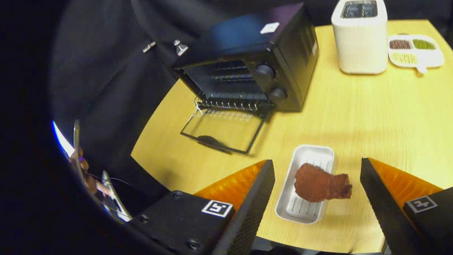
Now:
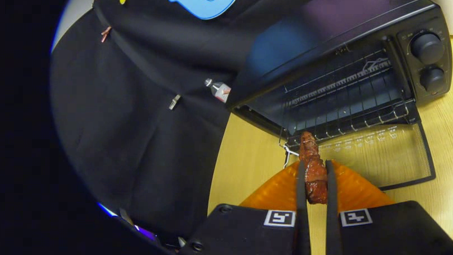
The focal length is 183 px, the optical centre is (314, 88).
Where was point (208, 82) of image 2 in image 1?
[176, 42]
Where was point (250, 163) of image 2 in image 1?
[177, 111]
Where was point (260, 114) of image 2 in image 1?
[190, 78]
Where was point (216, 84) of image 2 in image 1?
[181, 46]
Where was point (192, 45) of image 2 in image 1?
[179, 8]
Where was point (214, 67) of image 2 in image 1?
[188, 29]
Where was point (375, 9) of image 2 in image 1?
[251, 41]
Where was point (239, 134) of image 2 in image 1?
[181, 89]
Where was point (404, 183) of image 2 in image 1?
[241, 149]
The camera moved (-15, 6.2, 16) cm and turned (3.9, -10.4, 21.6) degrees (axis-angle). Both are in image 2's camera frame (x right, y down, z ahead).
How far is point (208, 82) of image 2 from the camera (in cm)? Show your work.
Same point in image 1: (176, 42)
Lens distortion: too large to triangulate
Depth by eye ≈ 52.7 cm
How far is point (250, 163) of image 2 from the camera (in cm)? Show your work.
Same point in image 1: (177, 111)
Lens distortion: too large to triangulate
Depth by eye ≈ 42.7 cm
